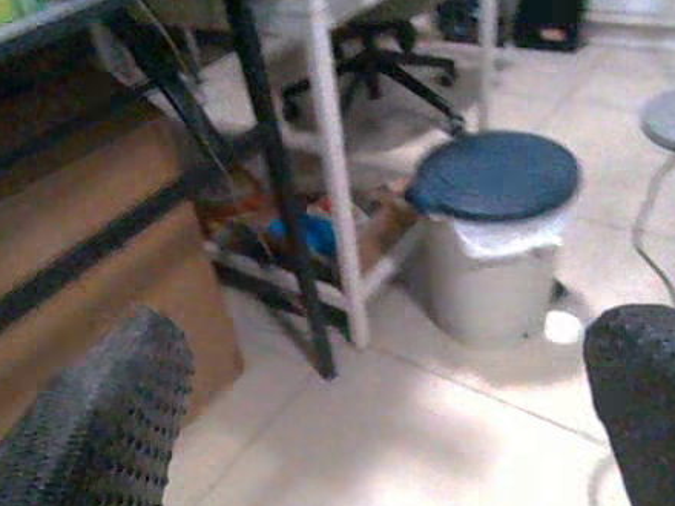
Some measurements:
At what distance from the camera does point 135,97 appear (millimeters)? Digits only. 776
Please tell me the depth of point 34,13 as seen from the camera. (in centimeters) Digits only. 52.1
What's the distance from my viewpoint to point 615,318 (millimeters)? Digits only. 89
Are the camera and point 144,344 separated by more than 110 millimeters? no
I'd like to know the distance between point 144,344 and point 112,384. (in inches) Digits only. 0.4
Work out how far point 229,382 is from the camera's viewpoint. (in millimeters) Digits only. 1110
